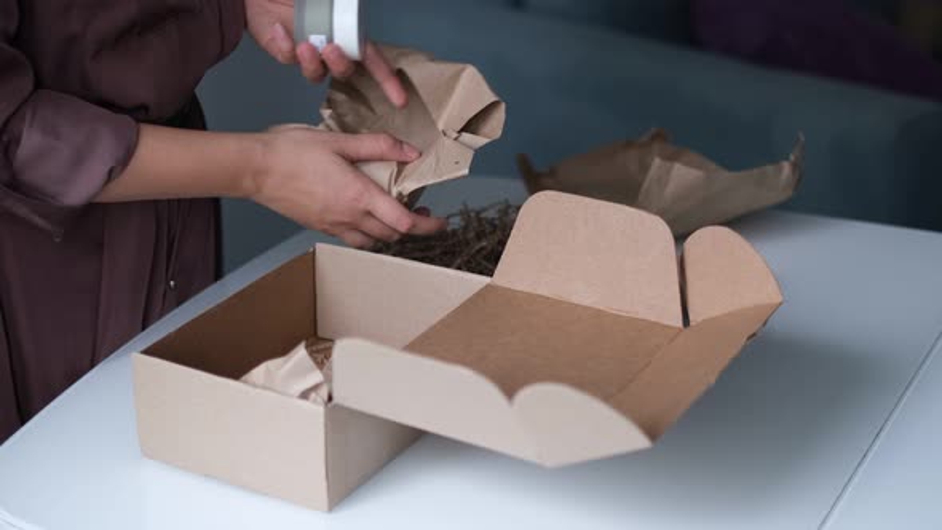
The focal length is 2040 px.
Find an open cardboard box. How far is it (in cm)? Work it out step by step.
Location: (460, 350)
Edge pixels: (139, 412), (776, 292)
Size in pixels = √((776 - 139)² + (412 - 292)²) = 648 px
Real size ≈ 46.1 cm
Distance = focal length × real size / size in pixels = 2040 × 46.1 / 648 = 145.1 cm
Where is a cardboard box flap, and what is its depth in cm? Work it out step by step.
Location: (573, 337)
Edge pixels: (340, 401), (768, 273)
Size in pixels = √((768 - 340)² + (401 - 273)²) = 447 px
Real size ≈ 31.8 cm
Distance = focal length × real size / size in pixels = 2040 × 31.8 / 447 = 145.1 cm
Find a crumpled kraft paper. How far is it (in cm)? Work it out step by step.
Location: (669, 181)
Edge pixels: (522, 171), (794, 190)
Size in pixels = √((794 - 522)² + (190 - 171)²) = 273 px
Real size ≈ 24.8 cm
Distance = focal length × real size / size in pixels = 2040 × 24.8 / 273 = 185.3 cm
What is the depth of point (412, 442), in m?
1.480
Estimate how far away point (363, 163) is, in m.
1.611
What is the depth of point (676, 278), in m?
1.494
